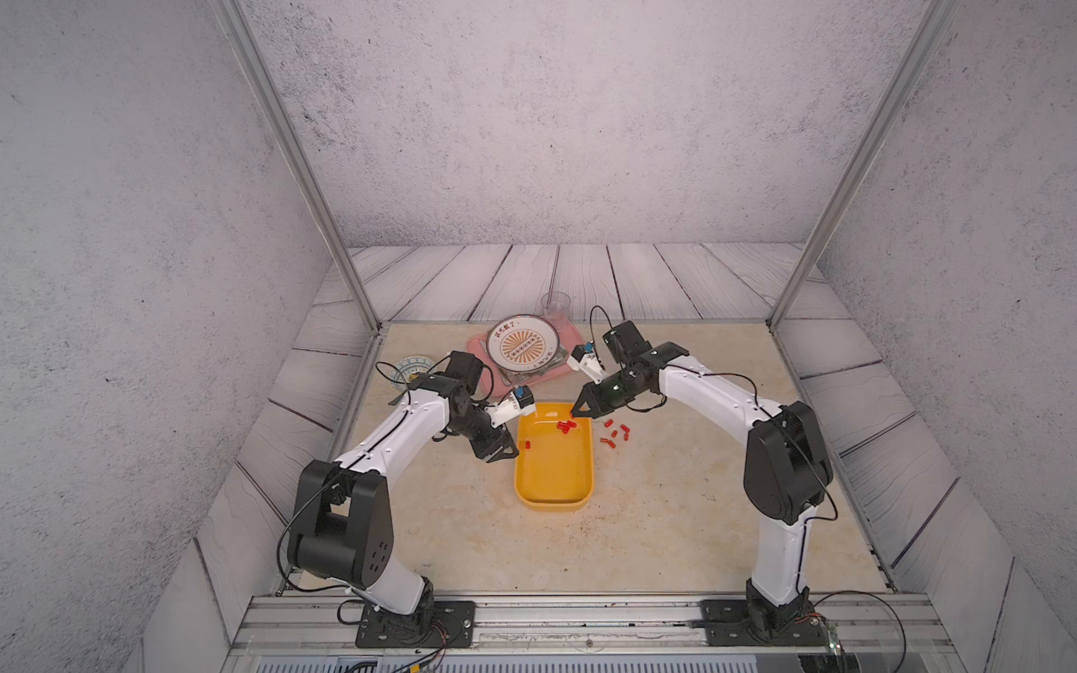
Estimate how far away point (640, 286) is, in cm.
118.8
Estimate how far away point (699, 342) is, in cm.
119.4
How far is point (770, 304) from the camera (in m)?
1.23
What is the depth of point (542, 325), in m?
1.19
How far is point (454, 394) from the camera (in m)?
0.64
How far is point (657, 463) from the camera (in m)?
0.95
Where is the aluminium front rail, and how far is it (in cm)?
(854, 621), 75.9 cm
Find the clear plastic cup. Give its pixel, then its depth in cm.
(556, 305), 122.1 cm
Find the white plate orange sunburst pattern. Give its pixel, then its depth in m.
(524, 343), 1.163 m
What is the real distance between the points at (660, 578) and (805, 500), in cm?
38.6
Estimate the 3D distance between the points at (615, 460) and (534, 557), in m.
0.27
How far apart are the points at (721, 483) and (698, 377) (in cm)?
41.8
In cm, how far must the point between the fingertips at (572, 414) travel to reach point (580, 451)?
12.4
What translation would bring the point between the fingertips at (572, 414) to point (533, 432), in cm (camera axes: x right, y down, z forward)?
-8.7, 5.9, 12.0
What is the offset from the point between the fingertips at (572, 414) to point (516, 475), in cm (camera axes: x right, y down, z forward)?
-11.6, 12.3, -1.4
